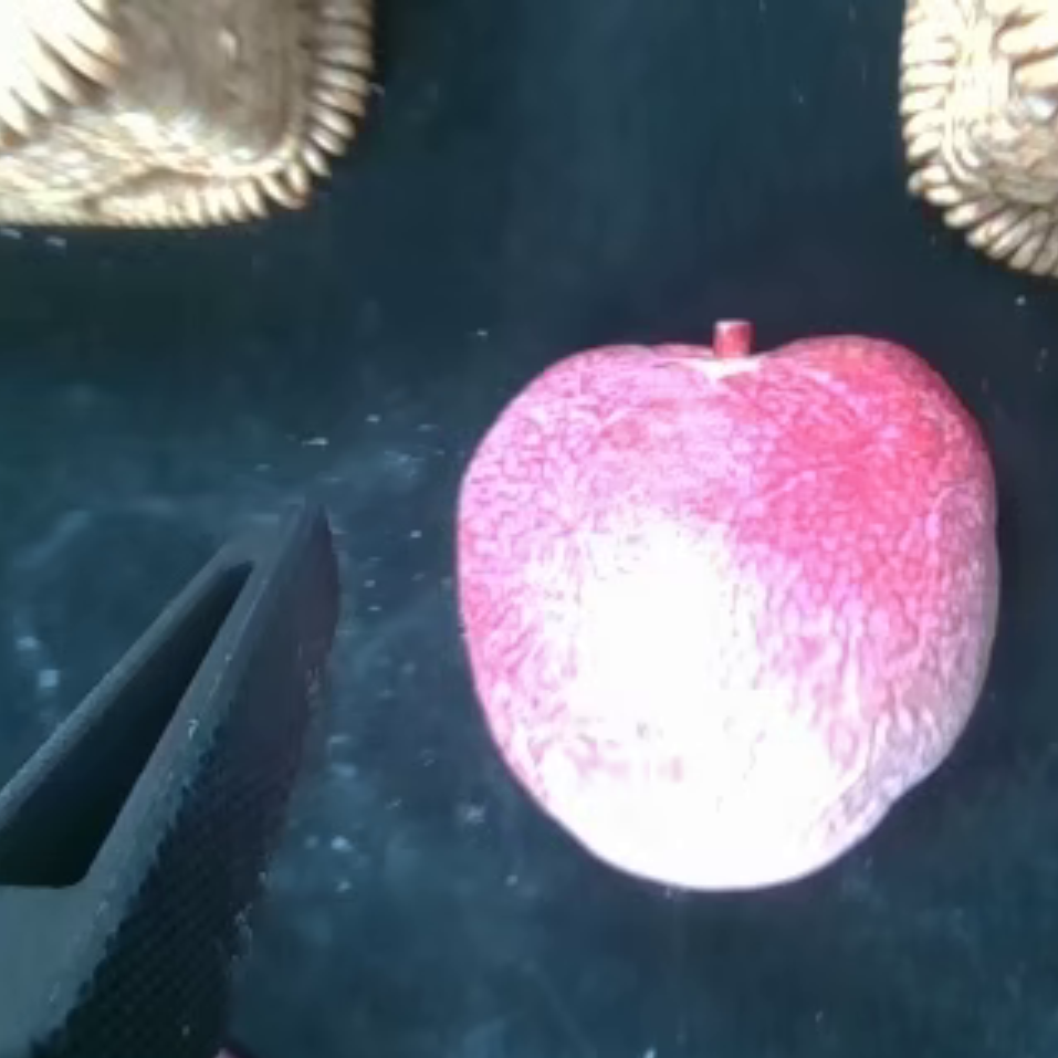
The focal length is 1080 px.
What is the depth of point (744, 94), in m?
0.154
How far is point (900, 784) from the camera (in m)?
0.124
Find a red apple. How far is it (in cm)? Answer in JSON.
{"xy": [727, 502], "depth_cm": 10.7}
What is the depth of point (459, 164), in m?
0.161
